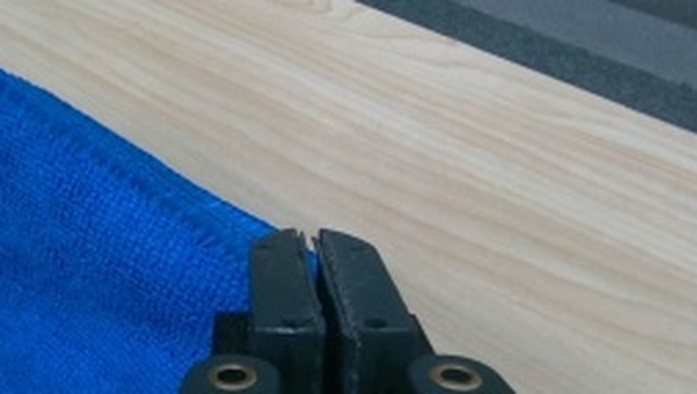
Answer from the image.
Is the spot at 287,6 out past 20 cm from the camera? yes
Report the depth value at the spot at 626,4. That's 143.7 cm.
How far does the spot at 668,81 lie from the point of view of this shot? About 127.6 cm.
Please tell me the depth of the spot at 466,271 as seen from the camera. About 24.5 cm.
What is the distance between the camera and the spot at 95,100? That's 29.1 cm.
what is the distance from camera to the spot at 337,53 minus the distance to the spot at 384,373 That's about 25.5 cm.
